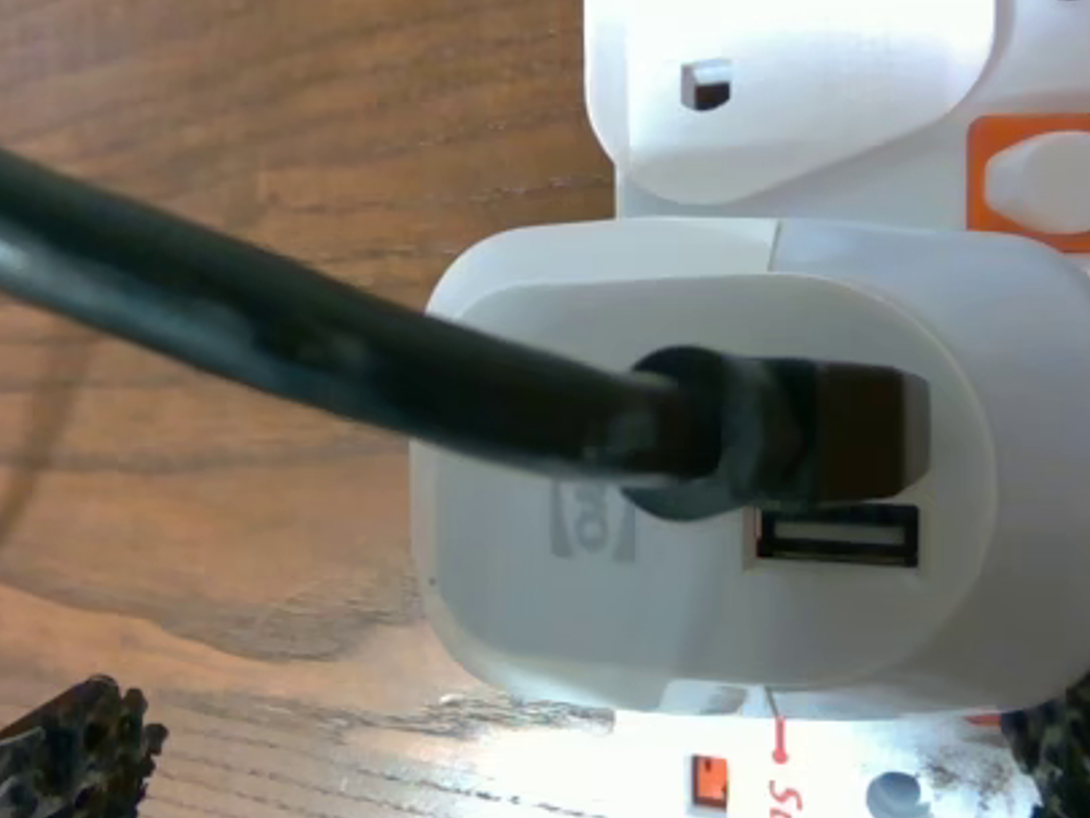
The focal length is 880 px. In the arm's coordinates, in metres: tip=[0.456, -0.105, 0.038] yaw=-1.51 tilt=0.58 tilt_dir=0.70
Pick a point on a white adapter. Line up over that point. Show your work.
White adapter: at (911, 604)
Spot straight below the gripper: (651, 634)
Offset right in the picture ≈ 0.037 m
Offset up in the picture ≈ 0.019 m
Picture right, in the arm's axes = (cos(yaw), sin(yaw)) = (cos(-1.51), sin(-1.51)) = (0.061, -0.998)
Picture up, in the arm's axes = (-sin(yaw), cos(yaw)) = (0.998, 0.061)
Move = offset right · picture right + offset up · picture up = 0.037 · (0.061, -0.998) + 0.019 · (0.998, 0.061) = (0.021, -0.036) m
New position = tip + move = (0.456, -0.105) + (0.021, -0.036) = (0.477, -0.141) m
Distance to move = √(0.021² + (-0.036)²) = 0.042 m
Lined up already (within 0.02 m)? 0.042 ≥ 0.02, so no
